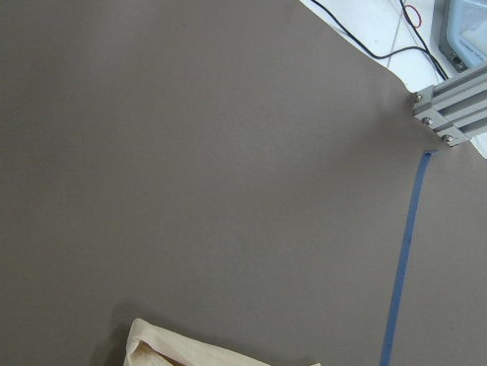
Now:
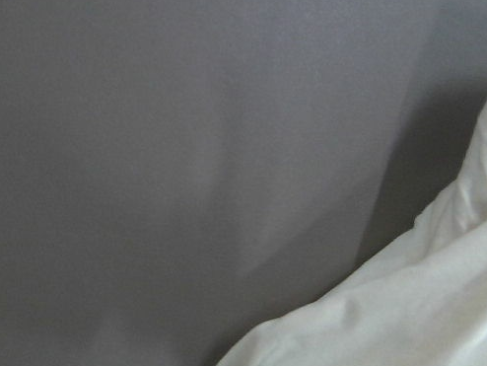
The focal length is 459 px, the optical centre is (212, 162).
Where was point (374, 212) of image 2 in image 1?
out of view
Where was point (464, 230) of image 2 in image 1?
out of view
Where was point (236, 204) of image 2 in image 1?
out of view
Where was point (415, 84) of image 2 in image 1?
out of view
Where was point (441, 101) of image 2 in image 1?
out of view
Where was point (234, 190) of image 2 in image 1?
out of view
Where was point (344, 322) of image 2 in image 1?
out of view
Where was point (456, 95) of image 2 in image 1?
out of view
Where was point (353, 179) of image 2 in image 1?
out of view
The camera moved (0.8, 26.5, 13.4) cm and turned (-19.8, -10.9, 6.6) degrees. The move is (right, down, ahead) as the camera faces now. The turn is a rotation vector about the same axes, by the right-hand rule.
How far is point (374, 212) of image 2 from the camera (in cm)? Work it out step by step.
Same point in image 1: out of view, so can't triangulate
Depth ≈ 18.3 cm
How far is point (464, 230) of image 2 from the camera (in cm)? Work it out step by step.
Same point in image 1: out of view, so can't triangulate
Depth ≈ 18.2 cm
